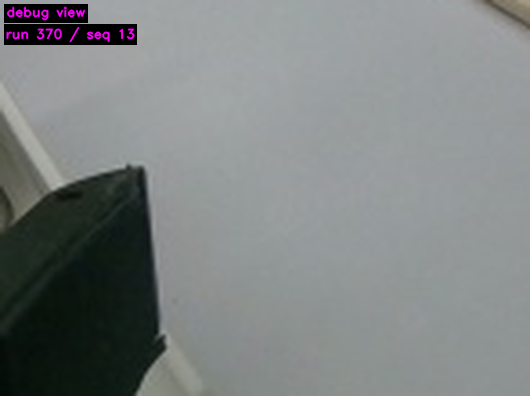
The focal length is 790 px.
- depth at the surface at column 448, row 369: 0.218 metres.
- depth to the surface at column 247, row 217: 0.269 metres.
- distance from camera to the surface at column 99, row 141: 0.306 metres.
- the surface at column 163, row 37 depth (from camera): 0.349 metres.
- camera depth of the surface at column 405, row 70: 0.311 metres.
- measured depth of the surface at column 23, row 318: 0.073 metres.
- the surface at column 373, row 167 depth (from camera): 0.276 metres.
